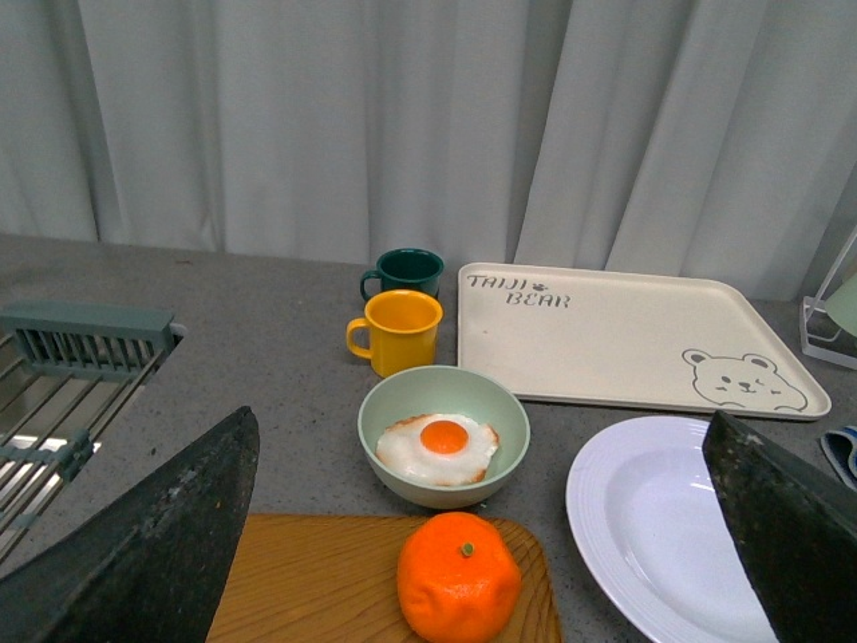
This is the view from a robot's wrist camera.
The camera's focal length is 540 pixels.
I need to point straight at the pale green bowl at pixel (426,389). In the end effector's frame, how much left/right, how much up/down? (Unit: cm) 1.1 centimeters left and 21.6 centimeters down.
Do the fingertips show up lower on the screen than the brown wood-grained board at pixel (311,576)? No.
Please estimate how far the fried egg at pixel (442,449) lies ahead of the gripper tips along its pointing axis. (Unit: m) 0.248 meters.
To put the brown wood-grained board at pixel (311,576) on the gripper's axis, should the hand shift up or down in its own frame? Down.
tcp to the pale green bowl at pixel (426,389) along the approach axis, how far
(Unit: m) 0.305 meters.
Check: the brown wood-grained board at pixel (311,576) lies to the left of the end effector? Yes.
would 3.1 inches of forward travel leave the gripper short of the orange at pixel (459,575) Yes.
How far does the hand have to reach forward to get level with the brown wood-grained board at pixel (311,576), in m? 0.144 meters.
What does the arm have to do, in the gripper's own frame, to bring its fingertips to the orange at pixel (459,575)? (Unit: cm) 0.8 centimeters right, 20.3 centimeters down and 11.2 centimeters forward.
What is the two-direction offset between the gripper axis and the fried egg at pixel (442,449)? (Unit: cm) 0.2 centimeters right and 23.5 centimeters down.
